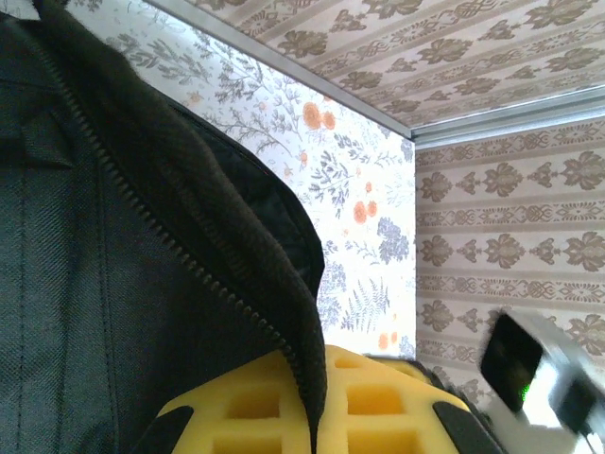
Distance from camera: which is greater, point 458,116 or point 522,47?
point 458,116

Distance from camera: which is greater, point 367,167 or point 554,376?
point 367,167

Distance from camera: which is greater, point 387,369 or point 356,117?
point 356,117

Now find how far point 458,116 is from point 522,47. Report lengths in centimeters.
25.1

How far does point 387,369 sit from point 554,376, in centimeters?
13.1

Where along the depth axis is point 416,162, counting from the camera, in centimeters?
84.8

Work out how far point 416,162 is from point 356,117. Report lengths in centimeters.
28.4

